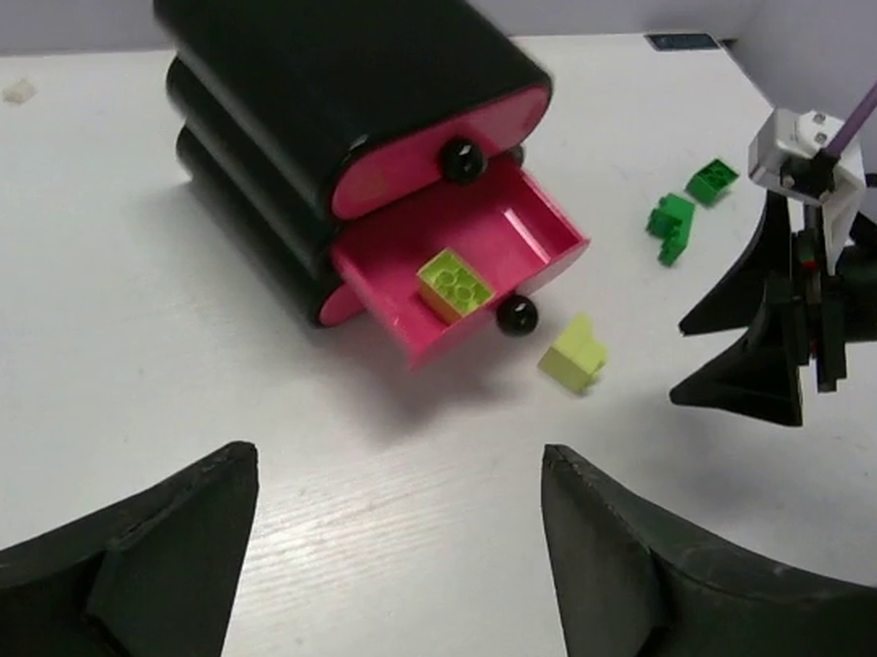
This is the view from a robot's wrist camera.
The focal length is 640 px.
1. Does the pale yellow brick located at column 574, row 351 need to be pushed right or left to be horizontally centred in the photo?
left
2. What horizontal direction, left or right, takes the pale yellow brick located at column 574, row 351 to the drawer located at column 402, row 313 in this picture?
left
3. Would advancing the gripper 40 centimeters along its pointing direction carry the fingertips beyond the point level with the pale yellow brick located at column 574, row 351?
yep
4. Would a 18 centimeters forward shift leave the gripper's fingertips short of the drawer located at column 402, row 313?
yep
